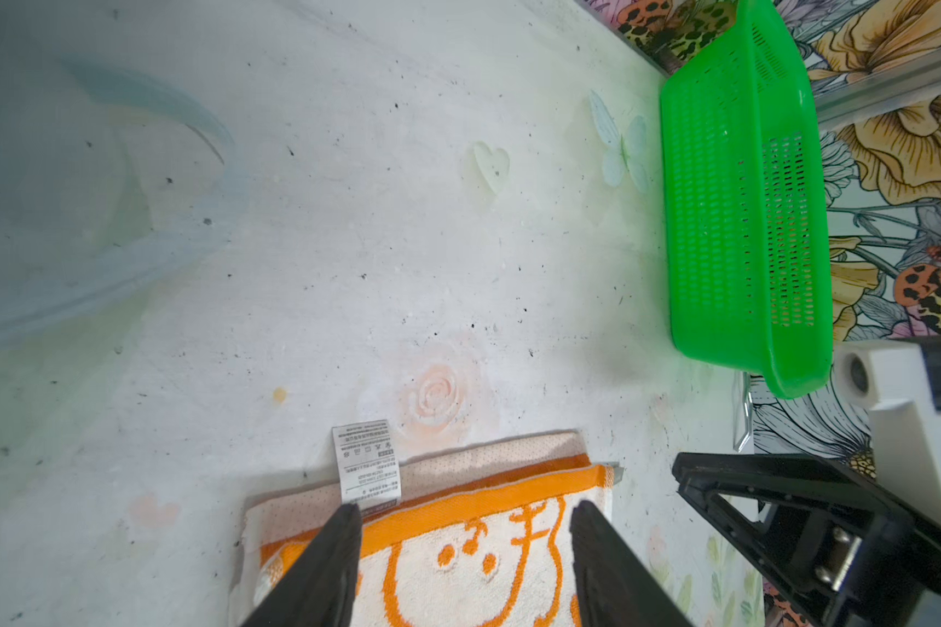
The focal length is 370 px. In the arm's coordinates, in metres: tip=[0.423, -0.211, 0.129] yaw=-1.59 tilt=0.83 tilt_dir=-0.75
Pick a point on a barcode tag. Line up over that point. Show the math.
Barcode tag: pixel (369, 470)
Spot straight below the gripper: (327, 447)
Offset right in the image ~ 0.020 m
Offset up in the image ~ -0.013 m
Image right, in the arm's axes = (cos(yaw), sin(yaw)) = (cos(-1.59), sin(-1.59)) = (-0.019, -1.000)
Image up, in the arm's axes = (-sin(yaw), cos(yaw)) = (1.000, -0.019)
Move = offset right * image right + offset up * image up = 0.020 * (-0.019, -1.000) + (-0.013) * (1.000, -0.019) = (-0.013, -0.020) m
Goal = tip + move = (0.423, -0.211) + (-0.013, -0.020) = (0.410, -0.231) m
Length of the move = sqrt((-0.013)**2 + (-0.020)**2) = 0.024 m
Lined up to begin with (within 0.02 m)? 0.024 >= 0.02, so no
